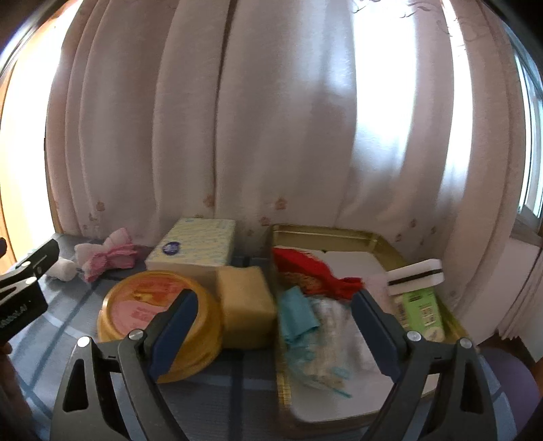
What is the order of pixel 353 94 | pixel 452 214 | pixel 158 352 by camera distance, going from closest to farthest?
pixel 158 352, pixel 353 94, pixel 452 214

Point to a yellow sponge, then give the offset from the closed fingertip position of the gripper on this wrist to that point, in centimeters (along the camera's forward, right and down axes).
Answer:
[244,305], offset (2.0, -2.3, 1.7)

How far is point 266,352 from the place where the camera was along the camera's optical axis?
17.2 centimetres

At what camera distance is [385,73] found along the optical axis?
213mm

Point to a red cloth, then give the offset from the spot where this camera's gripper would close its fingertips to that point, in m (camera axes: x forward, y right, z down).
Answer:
(316, 271), offset (0.090, 0.044, 0.004)

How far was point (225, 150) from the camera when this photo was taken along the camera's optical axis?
10.44 inches

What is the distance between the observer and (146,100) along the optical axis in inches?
8.39

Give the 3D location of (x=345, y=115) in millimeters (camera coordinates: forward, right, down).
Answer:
(242, 98, -162)

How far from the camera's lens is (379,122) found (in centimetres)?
25.0

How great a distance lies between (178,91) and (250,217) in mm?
218

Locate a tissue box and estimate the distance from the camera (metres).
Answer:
(195,248), 0.227 metres

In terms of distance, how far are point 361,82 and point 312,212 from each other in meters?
0.218

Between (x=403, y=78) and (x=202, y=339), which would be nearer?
(x=202, y=339)

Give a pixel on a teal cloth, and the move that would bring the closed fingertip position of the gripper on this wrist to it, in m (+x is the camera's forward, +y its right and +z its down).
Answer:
(297,314), offset (0.045, 0.019, 0.034)

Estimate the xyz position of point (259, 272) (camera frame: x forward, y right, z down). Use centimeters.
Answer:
(18.6, -1.4, 3.5)

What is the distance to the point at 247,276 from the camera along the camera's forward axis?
0.178 m

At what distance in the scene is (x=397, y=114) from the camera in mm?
240

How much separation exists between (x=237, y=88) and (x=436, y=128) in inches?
12.17

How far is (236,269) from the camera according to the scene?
187mm

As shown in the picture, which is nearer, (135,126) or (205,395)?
(205,395)

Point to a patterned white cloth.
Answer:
(366,345)

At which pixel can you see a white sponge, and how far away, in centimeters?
(416, 276), 17.4 centimeters

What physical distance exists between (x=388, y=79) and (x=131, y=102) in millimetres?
384
